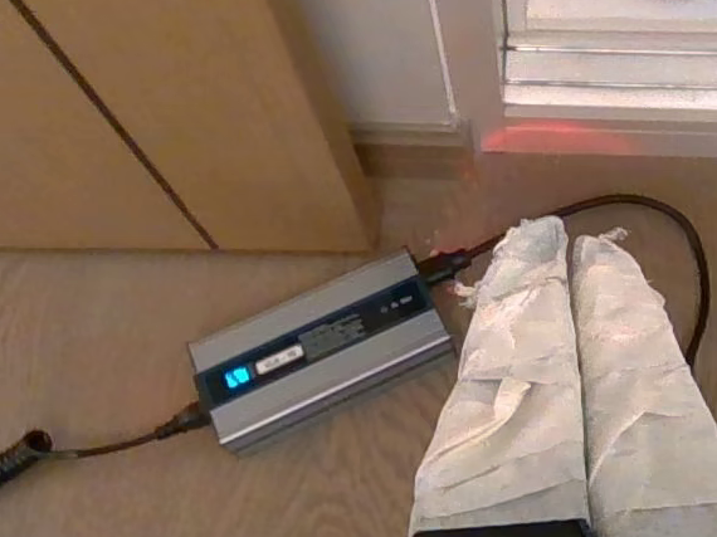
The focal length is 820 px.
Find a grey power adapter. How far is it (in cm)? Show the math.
Location: (320, 345)
Endpoints: (201, 404), (430, 300)
Size in pixels = sqrt((430 - 201)^2 + (404 - 300)^2) = 252 px
Real size: about 22.6 cm
Depth = focal length * real size / size in pixels = 820 * 22.6 / 252 = 73.5 cm
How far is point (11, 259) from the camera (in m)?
0.88
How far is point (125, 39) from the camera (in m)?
0.54
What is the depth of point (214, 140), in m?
0.65
